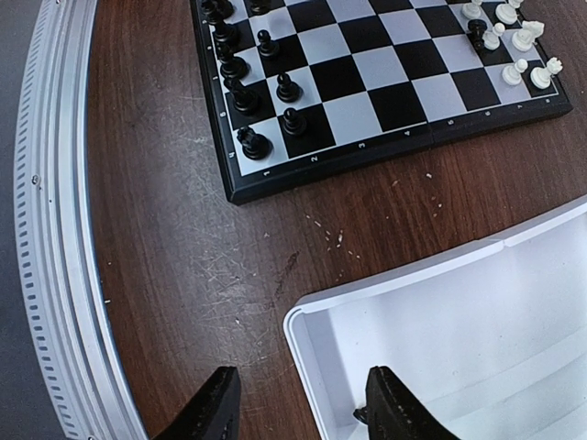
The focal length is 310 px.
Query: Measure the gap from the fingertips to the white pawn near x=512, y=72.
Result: 9.3 inches
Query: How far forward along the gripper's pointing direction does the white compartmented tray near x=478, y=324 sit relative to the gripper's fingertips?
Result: 3.0 inches
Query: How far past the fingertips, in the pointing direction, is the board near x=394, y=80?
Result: 6.0 inches
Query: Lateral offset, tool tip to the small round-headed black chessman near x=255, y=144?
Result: 1.1 inches left
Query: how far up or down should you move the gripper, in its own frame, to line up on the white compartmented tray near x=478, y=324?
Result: 2.2 inches down
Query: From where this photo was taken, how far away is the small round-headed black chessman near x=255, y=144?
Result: 7.3 inches
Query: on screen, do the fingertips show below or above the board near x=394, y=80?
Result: below
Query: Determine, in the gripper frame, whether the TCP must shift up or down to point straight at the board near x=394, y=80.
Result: up
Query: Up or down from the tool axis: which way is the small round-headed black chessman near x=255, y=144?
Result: up
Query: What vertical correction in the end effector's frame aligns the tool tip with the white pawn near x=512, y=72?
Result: 4.5 inches up
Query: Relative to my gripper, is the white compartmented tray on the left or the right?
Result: right
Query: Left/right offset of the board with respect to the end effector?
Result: 2.5 inches right
